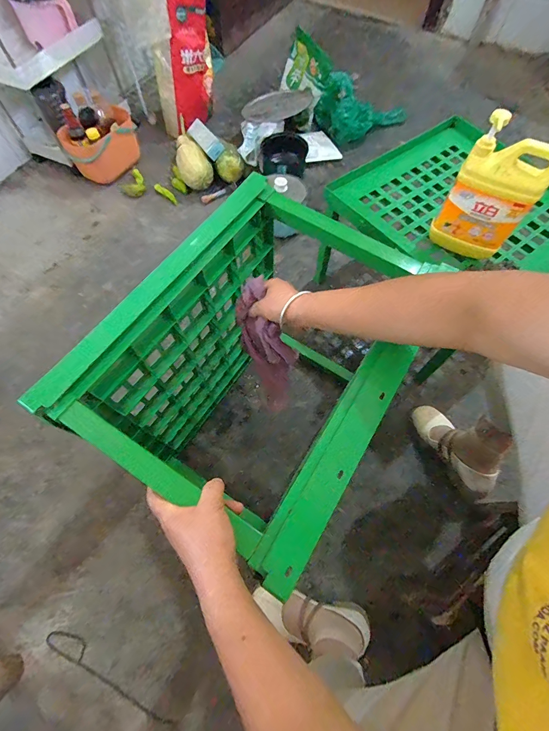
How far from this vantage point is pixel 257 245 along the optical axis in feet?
2.066

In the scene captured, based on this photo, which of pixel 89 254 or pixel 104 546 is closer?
pixel 104 546

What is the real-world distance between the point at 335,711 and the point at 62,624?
73.3 centimetres

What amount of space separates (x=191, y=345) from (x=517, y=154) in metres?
0.668

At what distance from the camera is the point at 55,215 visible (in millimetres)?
1253

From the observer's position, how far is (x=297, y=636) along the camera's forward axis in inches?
25.72

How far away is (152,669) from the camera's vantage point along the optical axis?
0.692 m

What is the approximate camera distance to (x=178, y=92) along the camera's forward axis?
129.4cm

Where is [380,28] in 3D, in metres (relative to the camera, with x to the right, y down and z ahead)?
(0.617, -1.965, 1.917)

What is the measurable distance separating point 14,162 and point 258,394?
55.20 inches

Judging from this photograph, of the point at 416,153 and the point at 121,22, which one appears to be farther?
the point at 121,22

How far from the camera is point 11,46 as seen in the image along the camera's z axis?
107.2cm

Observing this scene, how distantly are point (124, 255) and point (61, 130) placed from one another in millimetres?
479

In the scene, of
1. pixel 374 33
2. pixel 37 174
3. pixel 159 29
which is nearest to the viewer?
pixel 159 29

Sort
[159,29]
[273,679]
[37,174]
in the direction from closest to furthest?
[273,679] → [159,29] → [37,174]

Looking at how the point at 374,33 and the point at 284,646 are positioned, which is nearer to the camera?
the point at 284,646

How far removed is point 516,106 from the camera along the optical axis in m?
1.836

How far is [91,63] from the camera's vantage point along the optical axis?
131.6 cm

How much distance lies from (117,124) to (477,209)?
4.186 feet

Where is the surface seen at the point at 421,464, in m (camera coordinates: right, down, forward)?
(0.365, 0.246, 0.815)

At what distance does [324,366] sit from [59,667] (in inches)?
35.16

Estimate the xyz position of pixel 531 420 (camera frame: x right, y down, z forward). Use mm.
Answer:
(381, 81, 488)

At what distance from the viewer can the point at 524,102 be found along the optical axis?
71.19 inches
